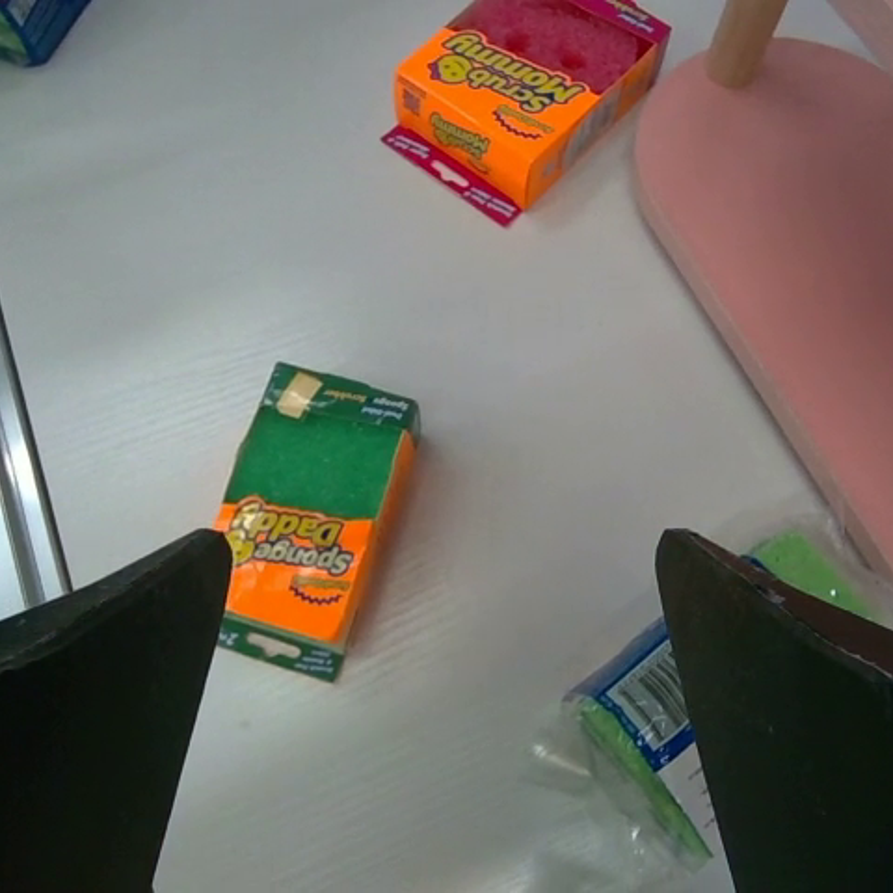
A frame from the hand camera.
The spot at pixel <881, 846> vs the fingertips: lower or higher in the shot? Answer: lower
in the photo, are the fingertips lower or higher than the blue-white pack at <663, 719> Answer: higher
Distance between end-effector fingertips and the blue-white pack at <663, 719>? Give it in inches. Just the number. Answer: 6.5
